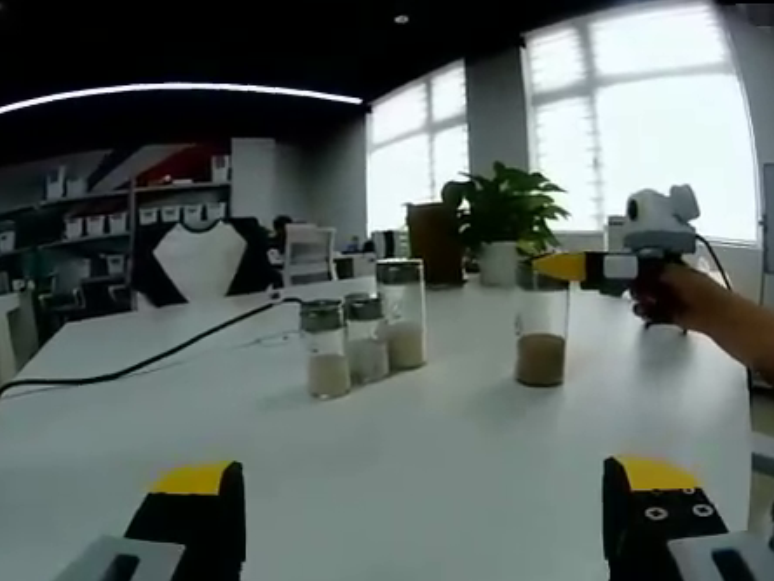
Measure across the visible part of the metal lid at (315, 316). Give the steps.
Actual size ≈ 4.1 cm
Opposite edges: (300, 316), (344, 316)
Size in the image = 344 - 300 = 44 px
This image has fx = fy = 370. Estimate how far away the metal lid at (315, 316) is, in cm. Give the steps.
Depth = focal length * actual size / size in the image = 370 * 4.1 / 44 = 34.5 cm
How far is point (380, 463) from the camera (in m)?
0.233
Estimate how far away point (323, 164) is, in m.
5.189
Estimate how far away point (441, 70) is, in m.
3.277
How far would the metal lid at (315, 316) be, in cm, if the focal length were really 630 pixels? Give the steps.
Depth = focal length * actual size / size in the image = 630 * 4.1 / 44 = 58.7 cm
